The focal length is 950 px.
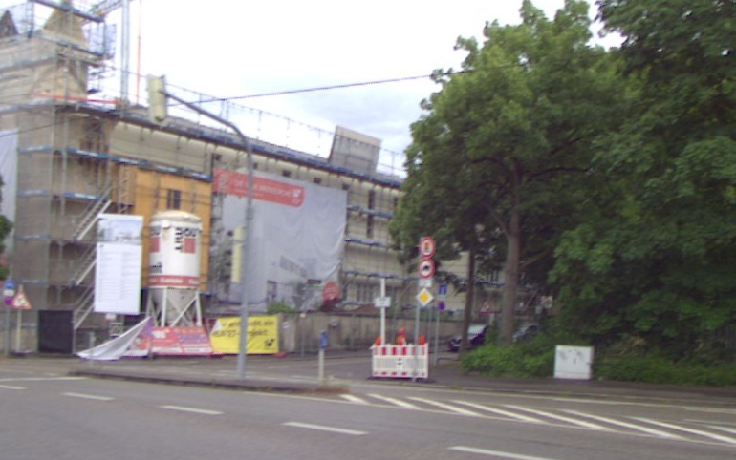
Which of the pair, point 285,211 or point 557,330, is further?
point 285,211

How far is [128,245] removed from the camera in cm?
4194

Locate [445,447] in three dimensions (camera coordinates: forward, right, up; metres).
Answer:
(11.11, 0.90, -2.46)

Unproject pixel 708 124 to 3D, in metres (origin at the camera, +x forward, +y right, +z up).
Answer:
(28.54, 9.46, 2.76)

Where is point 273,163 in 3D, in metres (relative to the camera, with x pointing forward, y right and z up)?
(57.14, -5.71, 3.74)

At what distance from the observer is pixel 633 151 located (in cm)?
2829

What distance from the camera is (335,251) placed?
6050 cm

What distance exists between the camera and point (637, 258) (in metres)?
29.8

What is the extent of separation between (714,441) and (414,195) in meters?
23.4

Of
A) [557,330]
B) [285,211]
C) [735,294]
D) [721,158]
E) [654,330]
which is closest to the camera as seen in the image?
[721,158]

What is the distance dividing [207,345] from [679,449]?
32.7 meters

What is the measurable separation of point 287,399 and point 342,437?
567cm

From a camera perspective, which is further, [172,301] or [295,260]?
[295,260]

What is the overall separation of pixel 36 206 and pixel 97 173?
3.34 m

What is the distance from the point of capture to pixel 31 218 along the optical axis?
45.0m

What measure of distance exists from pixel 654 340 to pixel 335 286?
31.5 m

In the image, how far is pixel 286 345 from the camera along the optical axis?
47.0 metres

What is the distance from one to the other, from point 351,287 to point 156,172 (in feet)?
66.7

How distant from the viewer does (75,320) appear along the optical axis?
3979cm

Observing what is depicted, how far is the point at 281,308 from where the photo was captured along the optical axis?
47.0m

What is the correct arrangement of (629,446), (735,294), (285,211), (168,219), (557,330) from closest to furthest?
(629,446) → (735,294) → (557,330) → (168,219) → (285,211)

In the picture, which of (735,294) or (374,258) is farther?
(374,258)

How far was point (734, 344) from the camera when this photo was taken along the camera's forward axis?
3071cm
